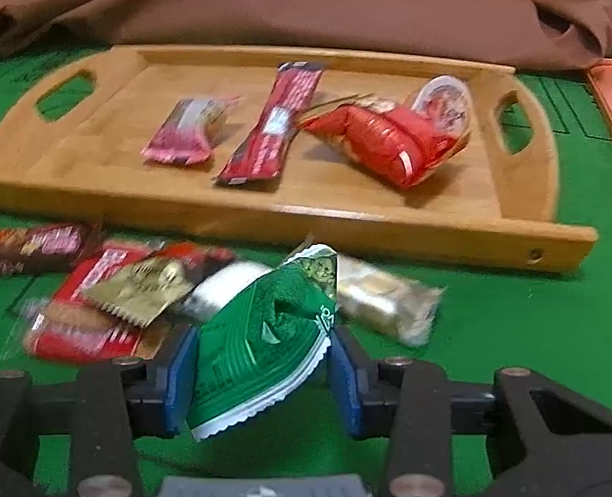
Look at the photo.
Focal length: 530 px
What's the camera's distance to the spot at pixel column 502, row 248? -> roughly 9.6 in
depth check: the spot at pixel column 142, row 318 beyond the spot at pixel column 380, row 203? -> no
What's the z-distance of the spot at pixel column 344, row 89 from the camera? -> roughly 16.4 in
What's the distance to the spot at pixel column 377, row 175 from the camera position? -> roughly 12.3 in
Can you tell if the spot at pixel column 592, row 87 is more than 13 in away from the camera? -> yes
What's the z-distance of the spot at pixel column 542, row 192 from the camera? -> roughly 10.2 in
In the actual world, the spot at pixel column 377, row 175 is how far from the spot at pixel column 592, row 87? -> roughly 12.2 in
